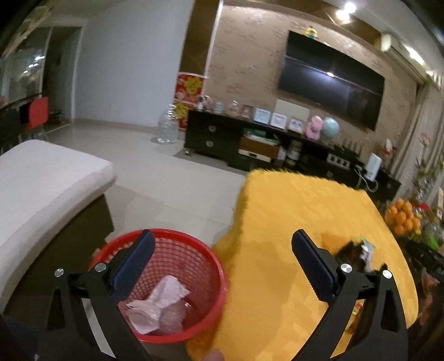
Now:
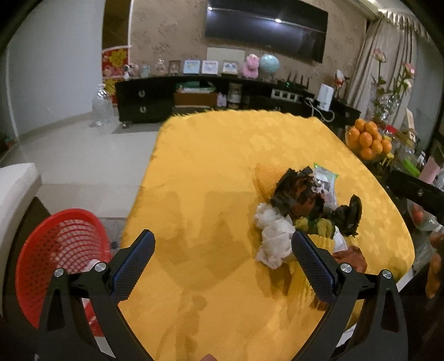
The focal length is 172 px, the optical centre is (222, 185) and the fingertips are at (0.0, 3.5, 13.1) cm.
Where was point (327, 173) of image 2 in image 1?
[368, 245]
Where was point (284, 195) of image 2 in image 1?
[343, 257]
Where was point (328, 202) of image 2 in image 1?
[366, 266]
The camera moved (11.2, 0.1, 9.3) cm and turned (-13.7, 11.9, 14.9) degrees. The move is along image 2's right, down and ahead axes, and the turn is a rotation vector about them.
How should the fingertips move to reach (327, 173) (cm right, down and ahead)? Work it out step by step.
Match in image 1: (368, 245)
Lens distortion: too large to triangulate
Depth by eye: about 28.4 cm
Right of the camera: about 19.9 cm
Down from the camera: about -2.2 cm
Offset = (right, down, depth) - fingertips = (19.9, -2.2, 28.4) - (0.0, 3.5, 13.1) = (19.9, -5.7, 15.3) cm
Between the fingers? no
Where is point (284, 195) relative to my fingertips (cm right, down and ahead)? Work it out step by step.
Match in image 1: (343, 257)
Lens distortion: too large to triangulate
Depth by eye: about 22.5 cm
Right of the camera: about 8.5 cm
Down from the camera: about 1.4 cm
Offset = (right, down, depth) - fingertips = (8.5, 1.4, 22.5) - (0.0, 3.5, 13.1) = (8.5, -2.1, 9.4) cm
Between the fingers? no
